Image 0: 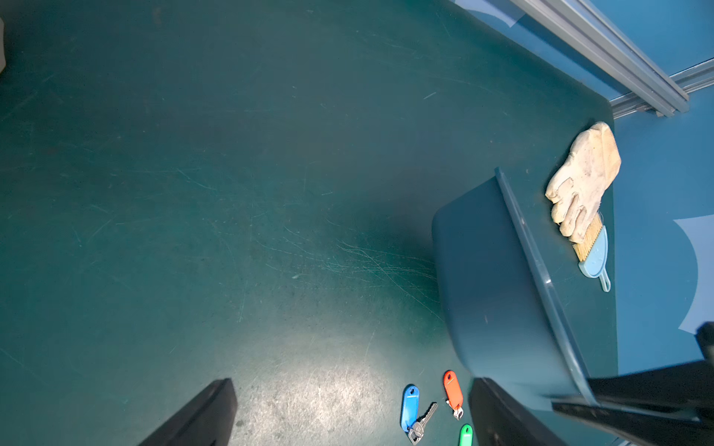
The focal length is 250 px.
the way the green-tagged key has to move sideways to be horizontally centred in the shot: left.
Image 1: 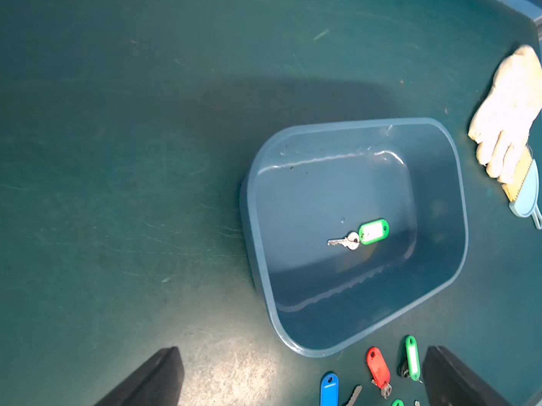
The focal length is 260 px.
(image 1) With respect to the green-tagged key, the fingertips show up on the left side of the frame.
